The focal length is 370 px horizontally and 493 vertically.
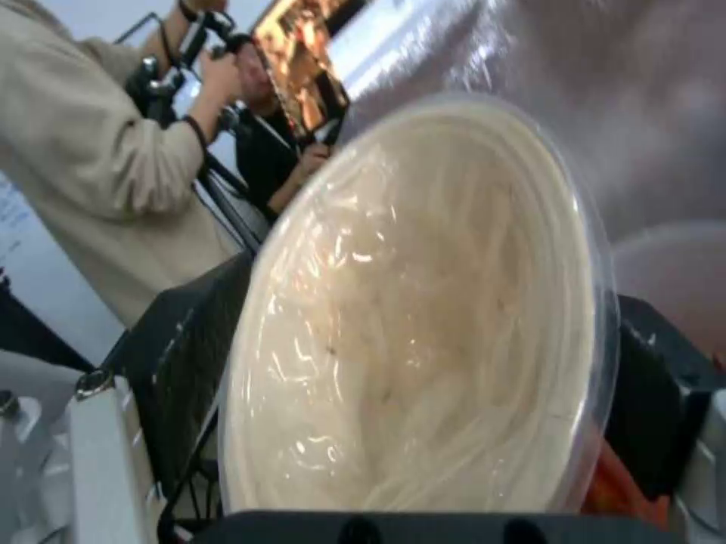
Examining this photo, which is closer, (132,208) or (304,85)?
(132,208)

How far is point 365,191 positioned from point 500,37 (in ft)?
0.604

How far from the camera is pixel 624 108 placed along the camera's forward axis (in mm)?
289

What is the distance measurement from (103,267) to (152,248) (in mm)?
112

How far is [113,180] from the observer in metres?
0.774

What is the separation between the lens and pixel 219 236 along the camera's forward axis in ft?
3.351

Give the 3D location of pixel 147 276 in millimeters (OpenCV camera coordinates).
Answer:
(-519, 4, 876)

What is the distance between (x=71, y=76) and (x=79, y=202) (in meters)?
0.187

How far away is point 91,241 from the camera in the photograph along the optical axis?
31.87 inches

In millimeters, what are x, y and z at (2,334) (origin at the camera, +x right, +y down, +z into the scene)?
(-1112, 140, 1120)

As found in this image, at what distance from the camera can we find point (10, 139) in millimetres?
682

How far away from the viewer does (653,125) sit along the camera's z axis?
288 mm

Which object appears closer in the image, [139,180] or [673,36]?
[673,36]

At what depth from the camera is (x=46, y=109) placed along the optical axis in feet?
2.261

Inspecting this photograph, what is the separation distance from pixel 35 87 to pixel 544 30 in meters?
0.846

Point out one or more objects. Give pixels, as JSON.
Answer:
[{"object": "bowl", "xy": [423, 318]}]

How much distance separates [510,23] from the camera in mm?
281
